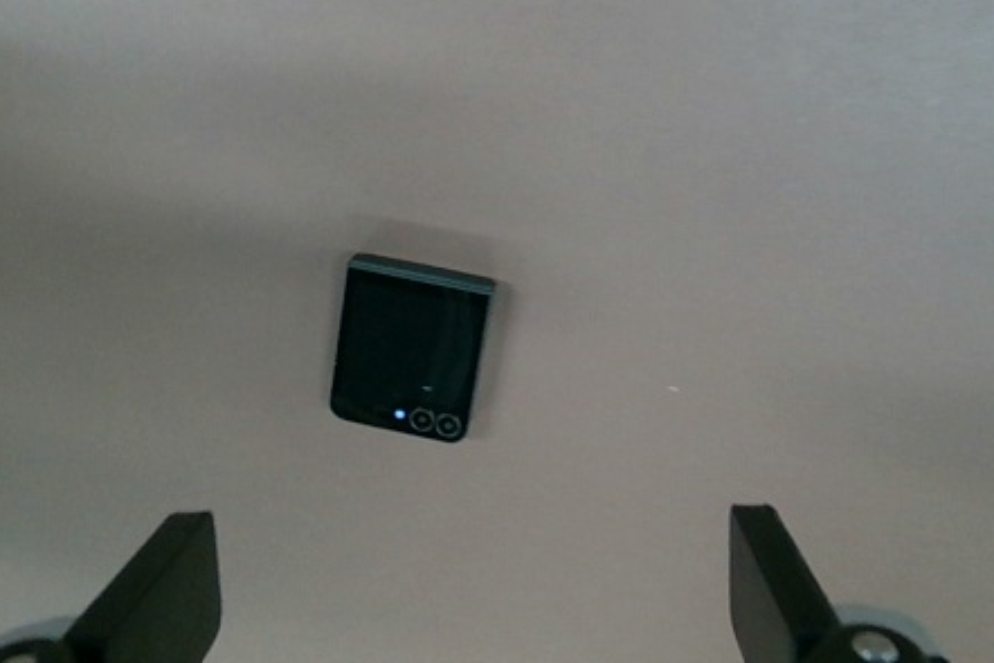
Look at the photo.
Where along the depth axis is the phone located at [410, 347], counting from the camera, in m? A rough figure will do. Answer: 0.42 m
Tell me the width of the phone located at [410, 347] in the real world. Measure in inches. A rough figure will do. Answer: 3 in
